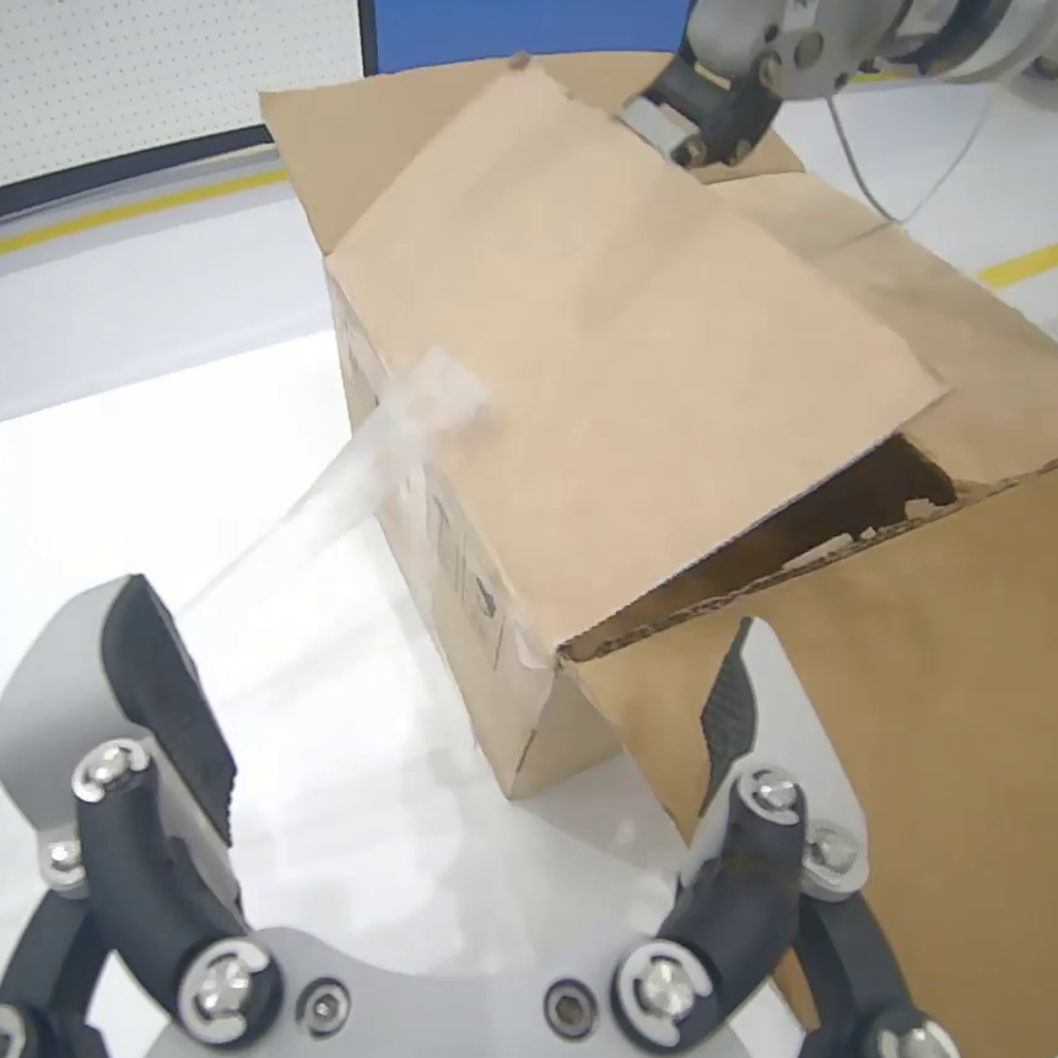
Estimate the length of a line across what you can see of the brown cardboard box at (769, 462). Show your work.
Physical size ≈ 34.2 cm
Edge pixels: (513, 794), (930, 255)
Size in the image = √((930 - 513)² + (794 - 255)²) = 681 px
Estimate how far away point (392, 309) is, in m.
0.246
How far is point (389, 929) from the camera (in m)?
0.268
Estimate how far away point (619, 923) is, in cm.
26.8
